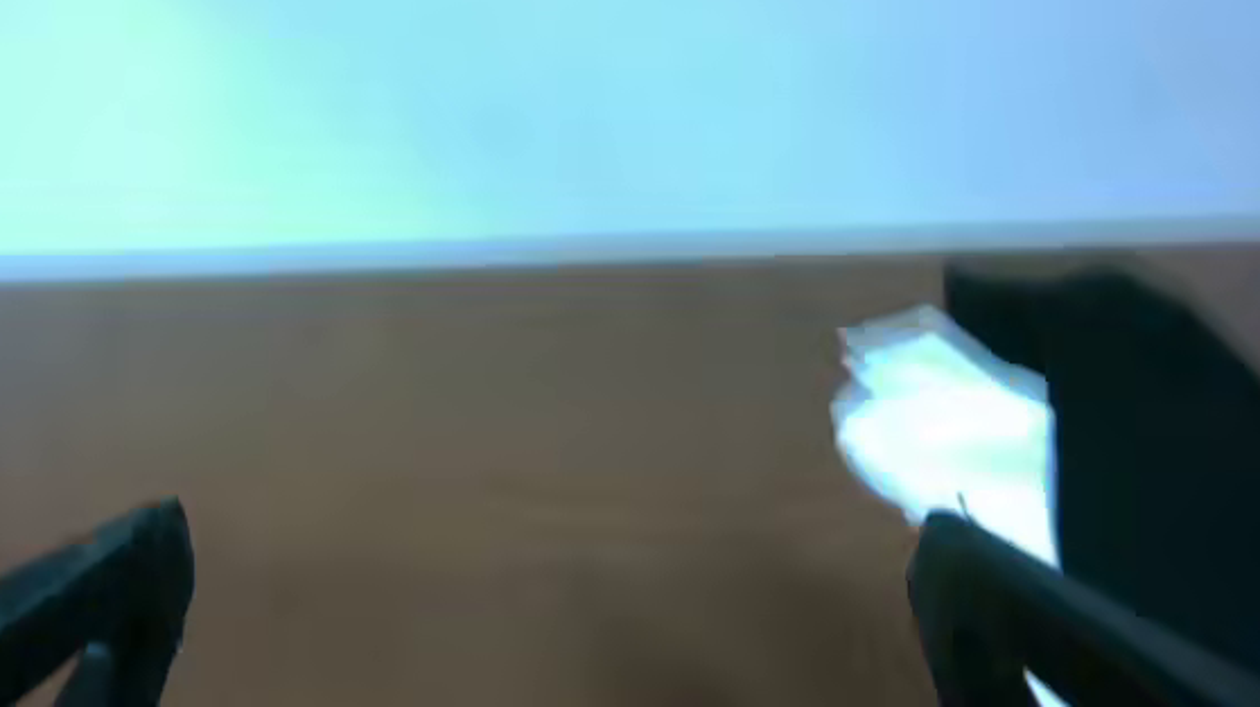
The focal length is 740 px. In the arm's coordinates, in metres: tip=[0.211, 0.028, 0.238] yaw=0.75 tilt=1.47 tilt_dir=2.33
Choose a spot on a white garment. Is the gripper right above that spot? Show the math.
White garment: at (945, 425)
Spot straight below the gripper: below the picture
Gap right in the picture ≈ 0.200 m
Gap up in the picture ≈ 0.272 m
Picture right, in the arm's axes = (cos(yaw), sin(yaw)) = (cos(0.75), sin(0.75)) = (0.732, 0.682)
Picture up, in the arm's axes = (-sin(yaw), cos(yaw)) = (-0.682, 0.732)
Move = gap right · picture right + gap up · picture up = 0.200 · (0.732, 0.682) + 0.272 · (-0.682, 0.732) = (-0.039, 0.336) m
New position = tip + move = (0.211, 0.028) + (-0.039, 0.336) = (0.172, 0.364) m
Length of the move = √((-0.039)² + 0.336²) = 0.338 m
Lined up (within 0.02 m)? 0.338 ≥ 0.02, so no
